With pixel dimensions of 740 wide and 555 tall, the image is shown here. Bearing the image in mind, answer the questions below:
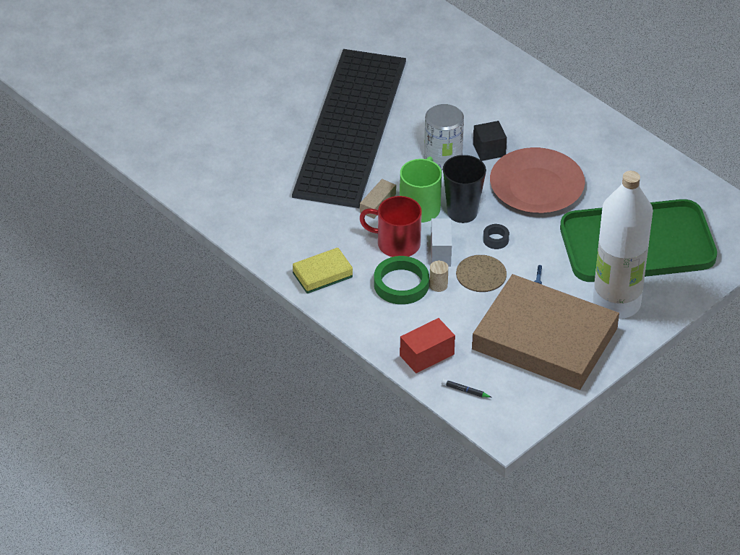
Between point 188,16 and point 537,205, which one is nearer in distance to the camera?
point 537,205

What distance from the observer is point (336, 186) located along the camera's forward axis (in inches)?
176.87

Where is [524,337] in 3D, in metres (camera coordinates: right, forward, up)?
(0.273, 4.189, -0.107)

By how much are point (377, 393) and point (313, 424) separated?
16.1 centimetres

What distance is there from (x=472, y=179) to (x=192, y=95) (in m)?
0.626

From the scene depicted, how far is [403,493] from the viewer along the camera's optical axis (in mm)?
4888

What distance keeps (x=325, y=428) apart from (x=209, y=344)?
35.3 centimetres

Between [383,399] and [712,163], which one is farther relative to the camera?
[712,163]

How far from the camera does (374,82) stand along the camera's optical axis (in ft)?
15.426

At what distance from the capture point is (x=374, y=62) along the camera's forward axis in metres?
4.745

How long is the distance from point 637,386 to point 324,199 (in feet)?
3.228

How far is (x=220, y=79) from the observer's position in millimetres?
4732

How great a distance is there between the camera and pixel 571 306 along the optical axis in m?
4.244

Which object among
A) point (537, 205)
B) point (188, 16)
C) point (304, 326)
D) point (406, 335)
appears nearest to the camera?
point (406, 335)

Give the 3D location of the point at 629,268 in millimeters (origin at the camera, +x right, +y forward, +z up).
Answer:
(459, 4189, 16)

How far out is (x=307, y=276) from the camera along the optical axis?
4.313 meters

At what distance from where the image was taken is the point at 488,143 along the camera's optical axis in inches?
178.72
